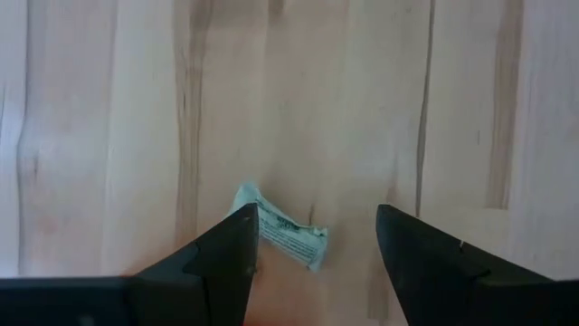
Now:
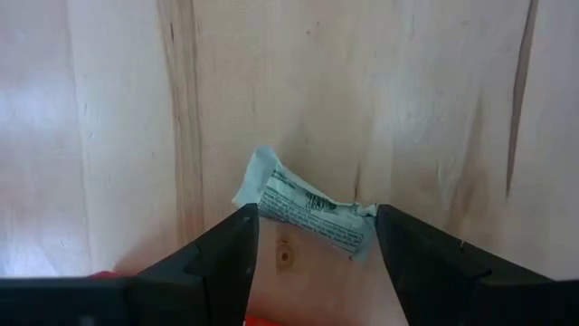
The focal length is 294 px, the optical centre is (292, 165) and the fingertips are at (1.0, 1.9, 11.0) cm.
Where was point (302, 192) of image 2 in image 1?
[274, 216]
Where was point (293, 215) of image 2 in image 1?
[266, 232]
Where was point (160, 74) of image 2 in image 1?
[172, 130]
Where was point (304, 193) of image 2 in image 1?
[276, 217]
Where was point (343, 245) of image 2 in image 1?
[302, 257]
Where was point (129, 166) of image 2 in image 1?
[142, 195]
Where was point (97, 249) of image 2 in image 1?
[107, 261]
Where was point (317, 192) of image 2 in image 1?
[285, 216]
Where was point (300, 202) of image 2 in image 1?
[272, 223]
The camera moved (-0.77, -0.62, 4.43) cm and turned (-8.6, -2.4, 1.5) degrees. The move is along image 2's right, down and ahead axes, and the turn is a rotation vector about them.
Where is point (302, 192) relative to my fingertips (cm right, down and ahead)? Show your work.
Match in image 1: (274, 216)
Lens distortion: small
Corrected for the turn = (274, 216) rotated by (8.6, 2.4, -1.5) degrees = (287, 172)
Parallax in y = 172 - 192 = -20 px
Pixels from centre = 172 - 165 = 7 px
Depth = (focal length · move down - pixels from centre · move ahead) / parallax = (294 · (-0.62) - 7 · 4.43) / (-20) = (-182.28 - 31.01) / (-20) = -213.29 / (-20) = 10.7 cm
Right of the camera = (x - centre x) · depth / focal length = (302 - 292) · 10.7 / 294 = 0.4 cm
Down from the camera = (y - centre y) · depth / focal length = (192 - 165) · 10.7 / 294 = 1.0 cm
From the fingertips = (right, down, depth) - fingertips = (0.4, 1.0, 10.7) - (1.0, 1.9, 11.0) = (-0.6, -0.9, -0.3) cm
Between the fingers? yes
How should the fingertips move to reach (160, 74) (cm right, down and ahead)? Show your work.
Match in image 1: (172, 130)
Lens distortion: small
Corrected for the turn = (172, 130) rotated by (8.6, 2.4, -1.5) degrees = (181, 88)
Parallax in x = 181 - 160 = 21 px
Pixels from centre = 181 - 292 = -111 px
Depth = (focal length · move right - pixels from centre · move ahead) / parallax = (294 · (-0.77) - (-111) · 4.43) / 21 = (-226.38 - (-491.73)) / 21 = 265.35 / 21 = 12.6 cm
Right of the camera = (x - centre x) · depth / focal length = (160 - 292) · 12.6 / 294 = -5.7 cm
Down from the camera = (y - centre y) · depth / focal length = (74 - 165) · 12.6 / 294 = -3.9 cm
From the fingertips = (right, down, depth) - fingertips = (-5.7, -3.9, 12.6) - (1.0, 1.9, 11.0) = (-6.7, -5.8, 1.6) cm
Between the fingers? no
